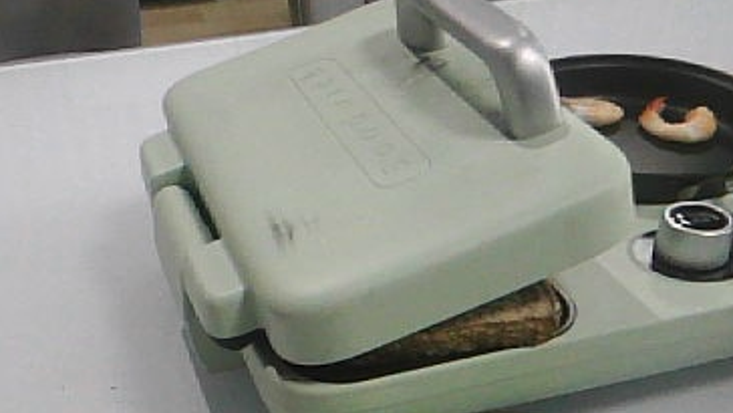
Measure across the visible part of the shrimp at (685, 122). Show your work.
True span ≈ 4.3 cm
Edge pixels: (642, 113), (715, 129)
Span in the image = √((715 - 642)² + (129 - 113)²) = 75 px
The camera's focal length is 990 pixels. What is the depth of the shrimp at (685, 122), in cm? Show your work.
Distance = focal length · true span / span in the image = 990 · 4.3 / 75 = 56.8 cm
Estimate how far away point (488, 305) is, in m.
0.423
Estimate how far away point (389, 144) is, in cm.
45.4
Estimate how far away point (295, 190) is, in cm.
44.8
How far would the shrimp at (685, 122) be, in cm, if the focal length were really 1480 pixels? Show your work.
Distance = focal length · true span / span in the image = 1480 · 4.3 / 75 = 84.9 cm
